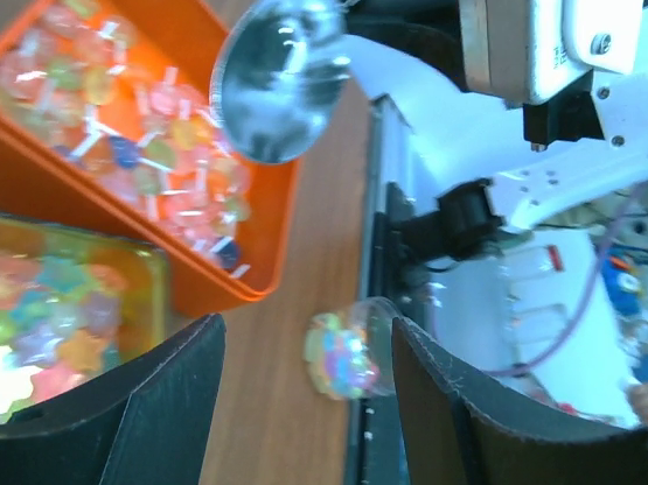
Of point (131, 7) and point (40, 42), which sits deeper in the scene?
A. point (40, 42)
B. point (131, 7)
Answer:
B
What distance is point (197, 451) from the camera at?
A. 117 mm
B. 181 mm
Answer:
A
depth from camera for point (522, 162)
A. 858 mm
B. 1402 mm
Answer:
A
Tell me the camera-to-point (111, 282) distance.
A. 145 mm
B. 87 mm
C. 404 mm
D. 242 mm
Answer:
D
